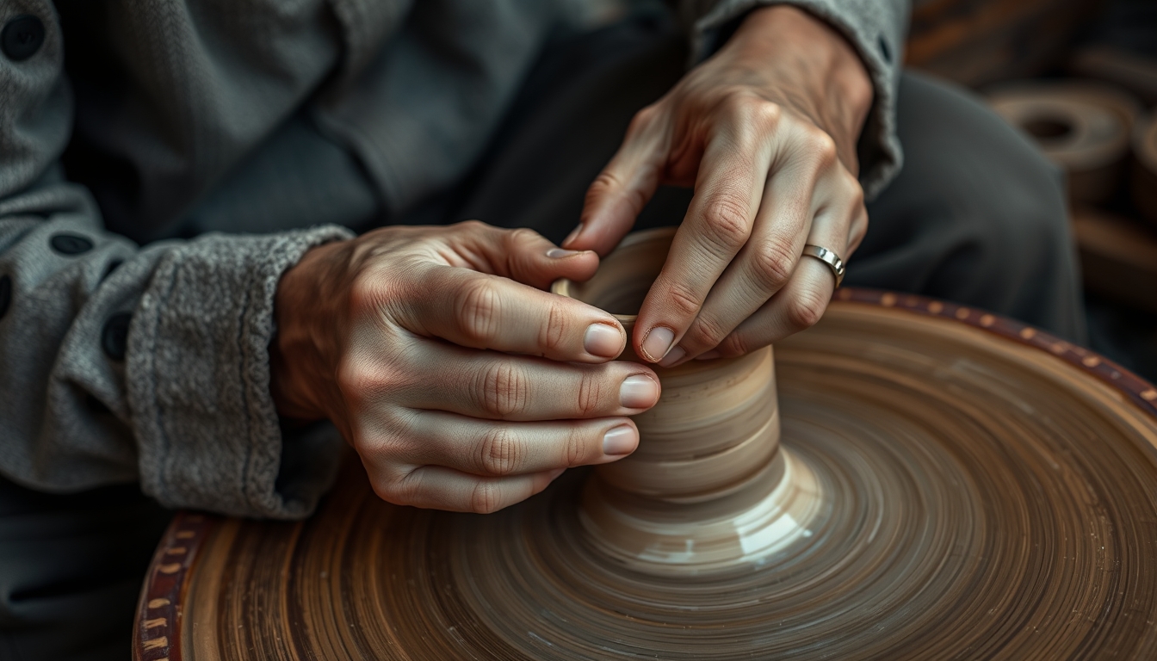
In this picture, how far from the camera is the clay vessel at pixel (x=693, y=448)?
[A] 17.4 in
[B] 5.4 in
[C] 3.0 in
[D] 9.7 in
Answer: A
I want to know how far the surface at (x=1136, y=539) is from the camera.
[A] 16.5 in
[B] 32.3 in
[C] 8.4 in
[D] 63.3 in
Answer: A
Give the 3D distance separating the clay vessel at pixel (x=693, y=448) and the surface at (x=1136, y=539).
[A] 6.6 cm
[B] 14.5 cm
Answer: B
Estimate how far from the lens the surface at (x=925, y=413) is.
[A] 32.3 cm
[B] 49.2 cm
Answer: B
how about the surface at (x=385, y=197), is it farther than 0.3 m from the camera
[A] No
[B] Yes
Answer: B
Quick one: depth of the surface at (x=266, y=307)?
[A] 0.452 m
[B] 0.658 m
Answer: A
